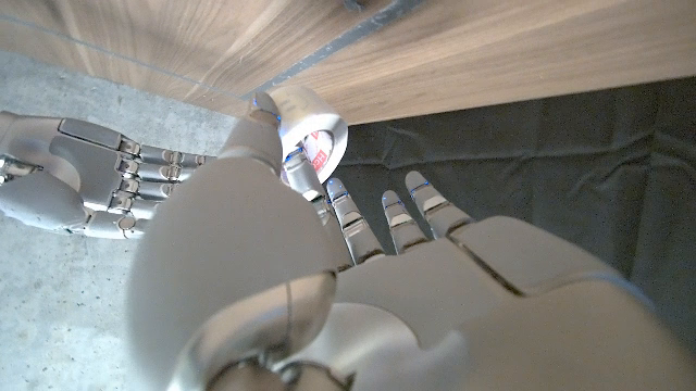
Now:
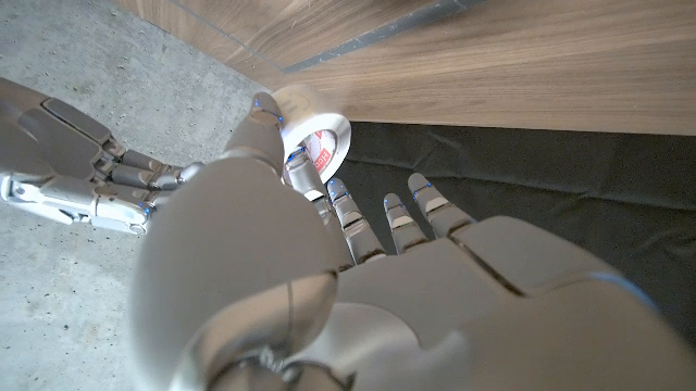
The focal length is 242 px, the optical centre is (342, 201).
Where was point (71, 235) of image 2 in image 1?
[58, 303]
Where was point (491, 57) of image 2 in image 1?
[417, 58]
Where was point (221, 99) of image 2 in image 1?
[186, 136]
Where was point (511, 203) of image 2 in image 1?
[468, 177]
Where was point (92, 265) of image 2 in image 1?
[87, 328]
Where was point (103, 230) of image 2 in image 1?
[92, 289]
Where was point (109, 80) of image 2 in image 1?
hidden
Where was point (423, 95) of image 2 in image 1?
[373, 97]
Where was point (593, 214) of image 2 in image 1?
[532, 172]
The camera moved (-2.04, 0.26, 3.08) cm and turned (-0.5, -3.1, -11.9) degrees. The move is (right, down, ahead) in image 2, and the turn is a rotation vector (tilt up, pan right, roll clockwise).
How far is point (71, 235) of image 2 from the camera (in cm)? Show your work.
Same point in image 1: (58, 303)
Lens distortion: small, but non-square pixels can throw off triangulation
Depth by eye ≈ 57.2 cm
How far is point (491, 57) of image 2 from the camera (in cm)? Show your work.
Same point in image 1: (417, 58)
Lens distortion: small, but non-square pixels can throw off triangulation
Depth by eye ≈ 26.5 cm
